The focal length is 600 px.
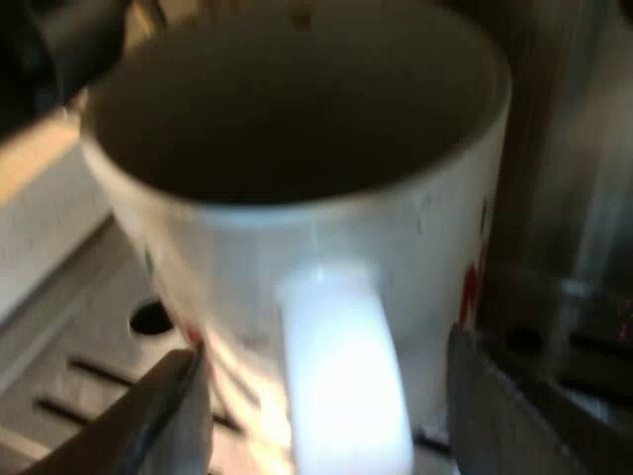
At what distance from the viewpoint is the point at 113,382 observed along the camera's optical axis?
0.635 feet

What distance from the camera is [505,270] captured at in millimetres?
201

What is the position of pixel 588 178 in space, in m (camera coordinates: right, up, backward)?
(0.072, 0.019, -0.167)

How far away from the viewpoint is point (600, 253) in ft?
0.596

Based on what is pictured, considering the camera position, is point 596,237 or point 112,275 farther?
point 112,275

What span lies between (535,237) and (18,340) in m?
0.177

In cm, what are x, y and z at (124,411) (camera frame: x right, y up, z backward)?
(-3.3, -2.7, -10.0)

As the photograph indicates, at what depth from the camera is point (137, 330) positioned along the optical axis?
20.7 centimetres

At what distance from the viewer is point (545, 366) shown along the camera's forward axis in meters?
0.180

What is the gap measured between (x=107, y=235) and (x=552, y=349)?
17.4 cm

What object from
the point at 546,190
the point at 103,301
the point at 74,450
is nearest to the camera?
the point at 74,450

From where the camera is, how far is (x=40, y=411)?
18.9cm

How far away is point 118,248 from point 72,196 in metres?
0.047

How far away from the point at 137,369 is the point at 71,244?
0.076m

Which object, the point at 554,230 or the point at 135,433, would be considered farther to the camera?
the point at 554,230

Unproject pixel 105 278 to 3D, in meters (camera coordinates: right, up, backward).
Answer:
(-0.082, -0.011, -0.227)

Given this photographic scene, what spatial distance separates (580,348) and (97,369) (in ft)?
0.497

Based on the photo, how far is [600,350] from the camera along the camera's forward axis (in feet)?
0.597

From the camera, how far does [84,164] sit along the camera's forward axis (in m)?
0.284

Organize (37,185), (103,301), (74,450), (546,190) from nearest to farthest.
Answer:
(74,450) → (546,190) → (103,301) → (37,185)

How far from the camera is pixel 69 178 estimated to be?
277 millimetres

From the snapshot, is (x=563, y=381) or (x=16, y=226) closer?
(x=563, y=381)

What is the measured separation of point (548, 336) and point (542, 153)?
0.058 meters
